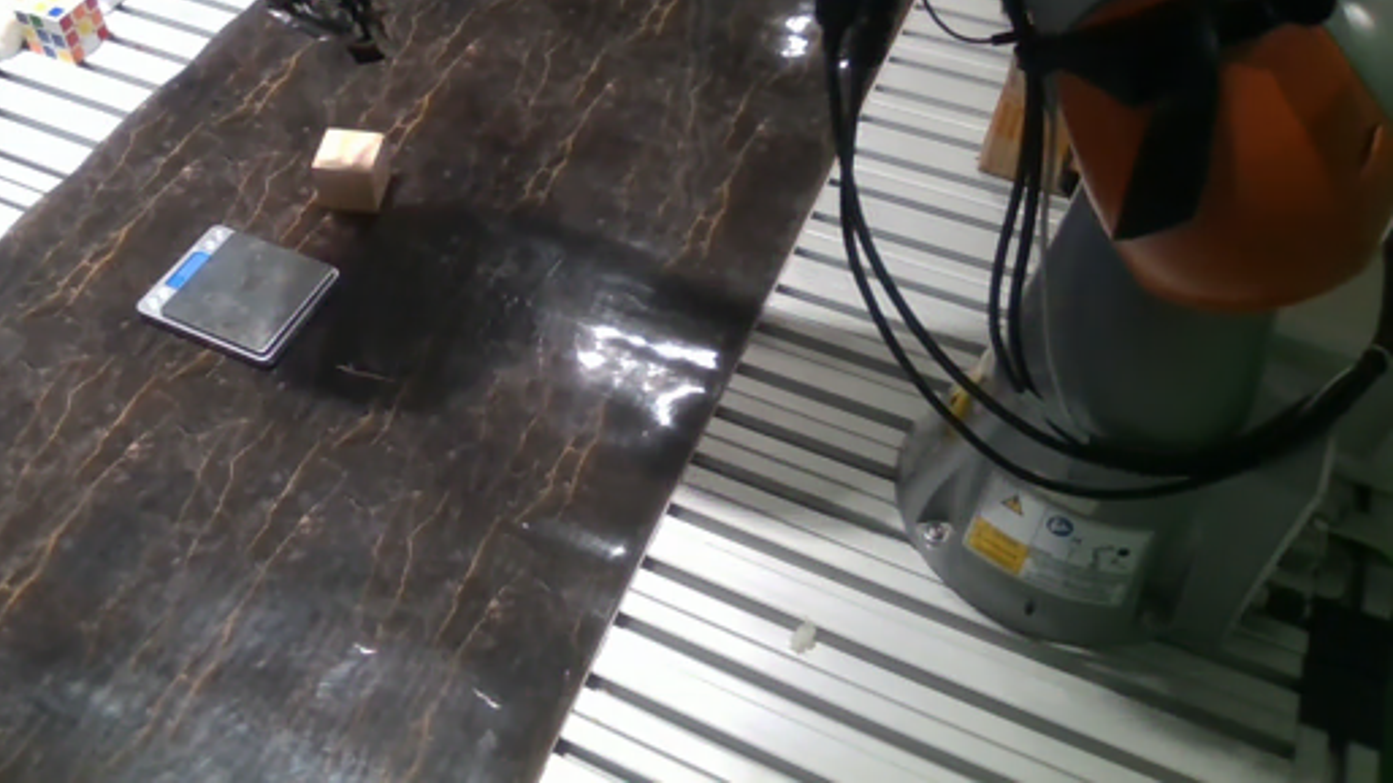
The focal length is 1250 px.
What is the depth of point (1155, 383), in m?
0.66
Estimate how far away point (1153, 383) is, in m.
0.66
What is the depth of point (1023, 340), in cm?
69.5
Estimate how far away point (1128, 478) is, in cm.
67.5
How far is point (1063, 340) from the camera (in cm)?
67.9
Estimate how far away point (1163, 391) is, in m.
0.66
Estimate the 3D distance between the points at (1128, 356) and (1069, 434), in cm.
5.2
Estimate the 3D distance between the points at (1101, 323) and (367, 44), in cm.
48.4
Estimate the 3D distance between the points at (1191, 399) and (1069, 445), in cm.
6.5
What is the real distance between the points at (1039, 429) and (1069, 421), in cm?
1.9
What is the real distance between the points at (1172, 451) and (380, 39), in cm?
54.7
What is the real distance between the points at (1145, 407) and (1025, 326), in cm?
7.4
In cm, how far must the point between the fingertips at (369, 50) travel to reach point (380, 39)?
1.0
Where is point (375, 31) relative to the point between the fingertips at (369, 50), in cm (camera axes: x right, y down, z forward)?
0.4, -1.2, -0.6
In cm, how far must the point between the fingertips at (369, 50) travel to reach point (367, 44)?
1.9
